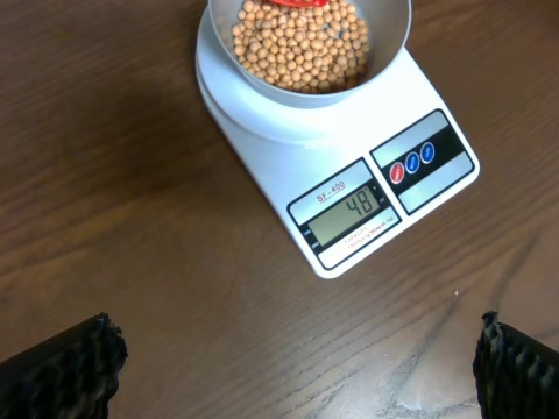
nearer to lens (the point at (241, 284) / the point at (489, 367))	point at (489, 367)
nearer to lens (the point at (374, 219) / the point at (519, 392))	point at (519, 392)
nearer to lens (the point at (82, 359) / the point at (28, 293))	point at (82, 359)
est. distance the point at (519, 392) to the point at (241, 284) (mm)	213
real distance the point at (82, 359) to the point at (489, 367) (mm)	97
the point at (374, 219)–the point at (351, 36) distance (mm)	129
the point at (351, 36) camera range (mm)	260
